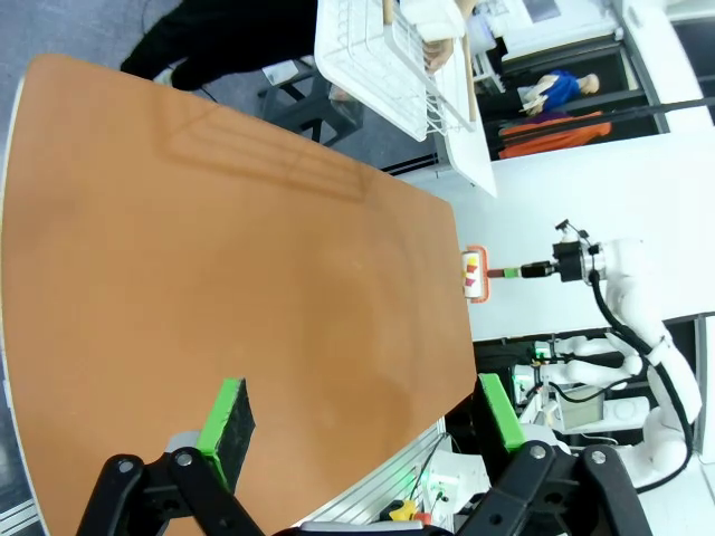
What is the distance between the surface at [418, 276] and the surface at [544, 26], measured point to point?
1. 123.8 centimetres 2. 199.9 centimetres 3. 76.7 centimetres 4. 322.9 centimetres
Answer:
4. 322.9 centimetres
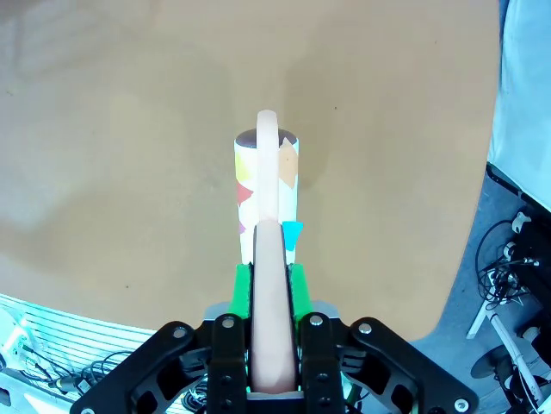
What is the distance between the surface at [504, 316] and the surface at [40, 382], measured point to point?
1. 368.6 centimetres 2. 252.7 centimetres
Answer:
2. 252.7 centimetres
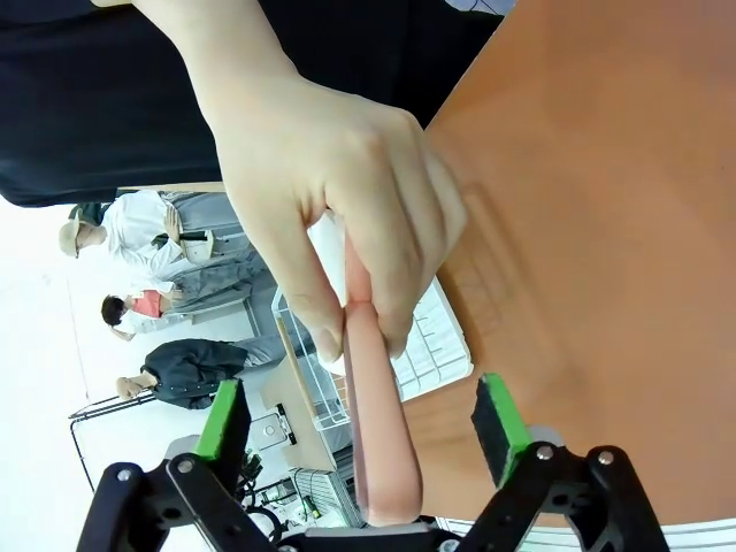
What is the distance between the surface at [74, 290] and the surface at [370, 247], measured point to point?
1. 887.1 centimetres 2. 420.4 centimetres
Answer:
2. 420.4 centimetres
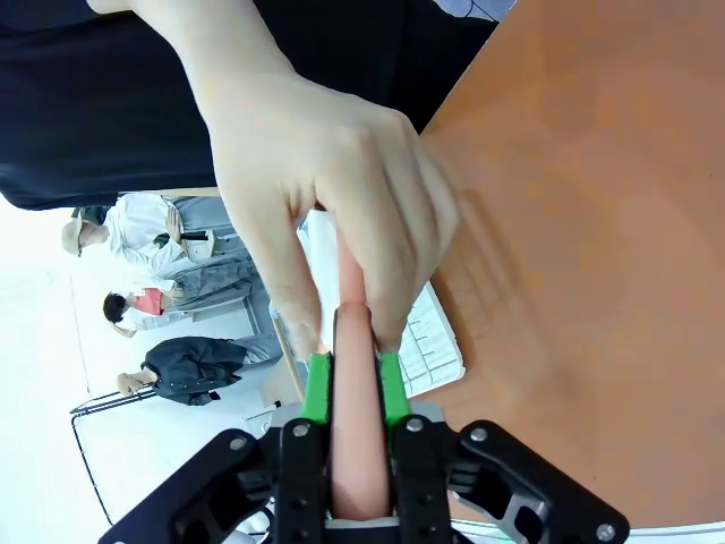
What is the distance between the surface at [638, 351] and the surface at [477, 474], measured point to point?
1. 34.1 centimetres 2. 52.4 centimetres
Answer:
1. 34.1 centimetres
